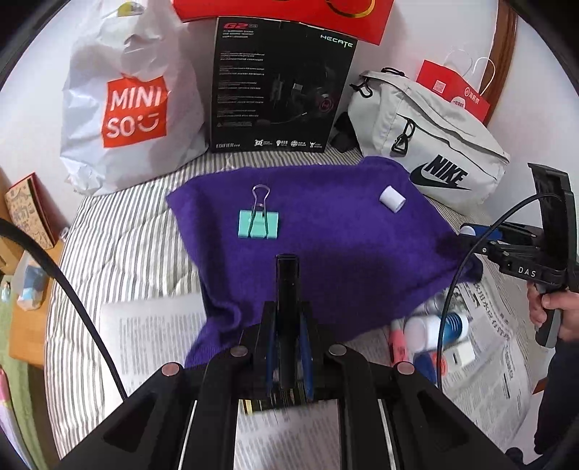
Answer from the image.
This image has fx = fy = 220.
Q1. In this photo, does the point at column 126, row 379 lie less than 8 cm from the point the shot was taken from? Write 1 for yes and 0 for no.
A1. 0

Q2. distance from camera to the point at column 298, row 97?
A2. I'd say 29.0 cm.

Q3. The point at column 167, row 125 is how far from the point at column 298, row 97?
A3. Just about 20.4 cm.

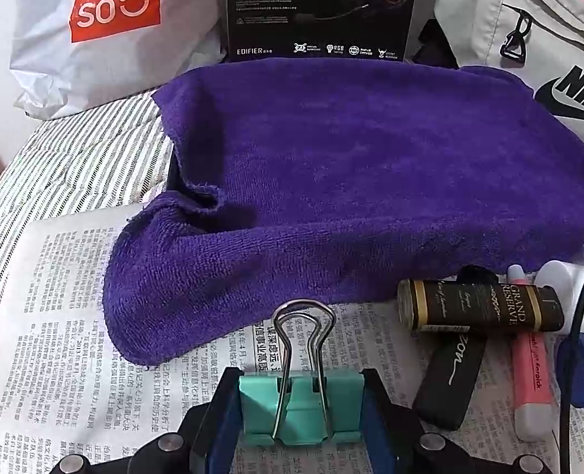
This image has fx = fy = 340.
Q4. In this photo, does the point at column 210, row 428 lie less than 16 cm from the point the shot was taken from? Write 1 for yes and 0 for no.
A4. 1

Q5. distance from camera to the point at column 282, row 135?
A5. I'd say 23.1 cm.

Q6. The point at column 210, row 428 is how far from the point at column 282, row 135?
A6. Just about 19.7 cm.

